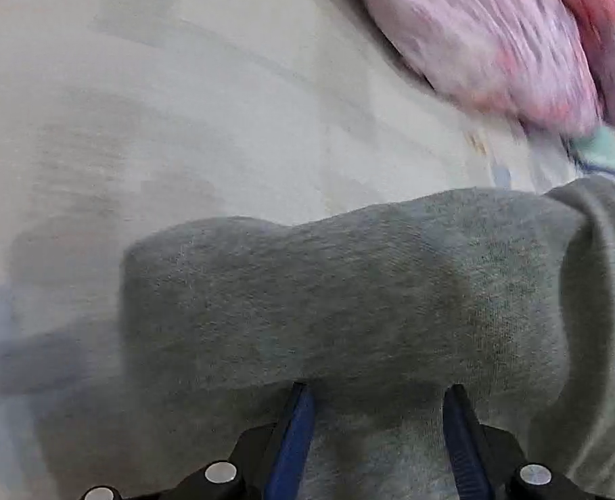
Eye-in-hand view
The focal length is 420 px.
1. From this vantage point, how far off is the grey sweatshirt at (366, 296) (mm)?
From the viewpoint of this photo, the grey sweatshirt at (366, 296) is 119 millimeters away.
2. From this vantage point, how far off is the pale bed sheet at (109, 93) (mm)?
From the viewpoint of this photo, the pale bed sheet at (109, 93) is 223 millimeters away.
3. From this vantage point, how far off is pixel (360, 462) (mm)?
From the viewpoint of this photo, pixel (360, 462) is 118 millimeters away.
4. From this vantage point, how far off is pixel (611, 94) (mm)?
From the viewpoint of this photo, pixel (611, 94) is 640 millimeters away.
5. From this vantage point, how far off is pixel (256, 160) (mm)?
From the viewpoint of this photo, pixel (256, 160) is 280 millimeters away.
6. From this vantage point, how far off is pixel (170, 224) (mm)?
From the viewpoint of this photo, pixel (170, 224) is 229 millimeters away.
